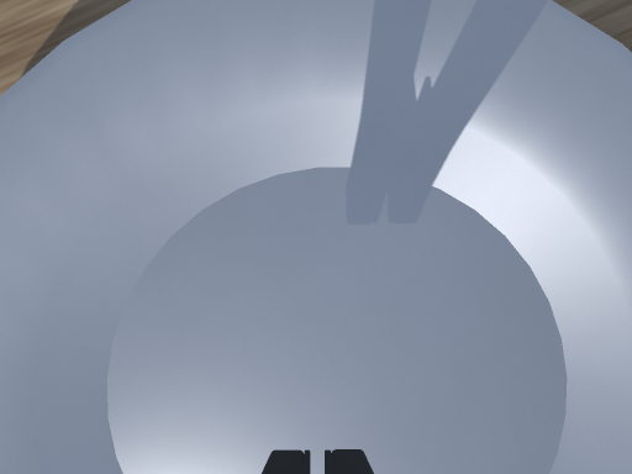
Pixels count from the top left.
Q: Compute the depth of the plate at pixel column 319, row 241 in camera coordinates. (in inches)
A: Approximately 6.0 in.
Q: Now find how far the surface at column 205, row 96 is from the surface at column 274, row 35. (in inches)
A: Around 0.9 in, point to point.
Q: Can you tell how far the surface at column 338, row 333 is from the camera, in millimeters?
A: 155 mm.
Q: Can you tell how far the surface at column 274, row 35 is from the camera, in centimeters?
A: Approximately 13.5 cm.
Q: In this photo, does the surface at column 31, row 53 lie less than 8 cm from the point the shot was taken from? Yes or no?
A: No
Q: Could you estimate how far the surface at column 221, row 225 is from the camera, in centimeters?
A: The depth is 15.2 cm.
